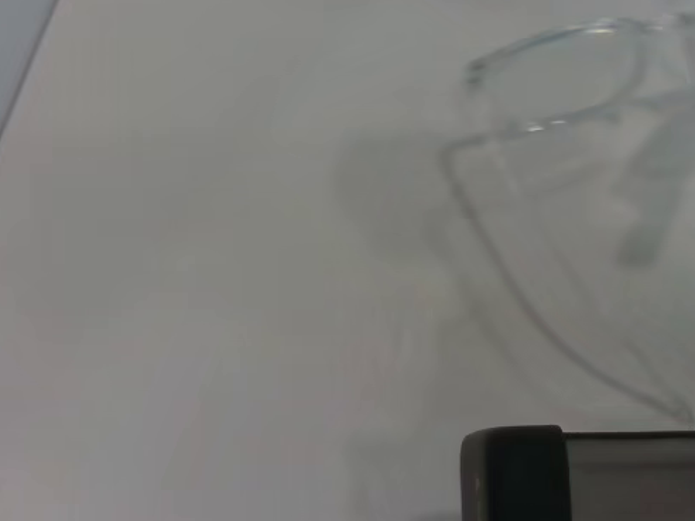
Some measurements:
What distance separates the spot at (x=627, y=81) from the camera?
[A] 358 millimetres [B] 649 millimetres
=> A
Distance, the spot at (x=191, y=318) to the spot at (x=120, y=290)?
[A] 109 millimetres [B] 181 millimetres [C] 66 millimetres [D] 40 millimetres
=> D
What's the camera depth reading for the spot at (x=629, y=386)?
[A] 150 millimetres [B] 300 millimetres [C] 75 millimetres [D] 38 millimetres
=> B
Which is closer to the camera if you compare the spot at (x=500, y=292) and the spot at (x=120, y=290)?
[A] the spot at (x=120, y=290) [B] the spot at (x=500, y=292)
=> B
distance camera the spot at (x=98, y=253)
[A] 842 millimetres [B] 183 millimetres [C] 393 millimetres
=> C
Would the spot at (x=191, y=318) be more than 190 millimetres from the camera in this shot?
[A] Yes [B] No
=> A
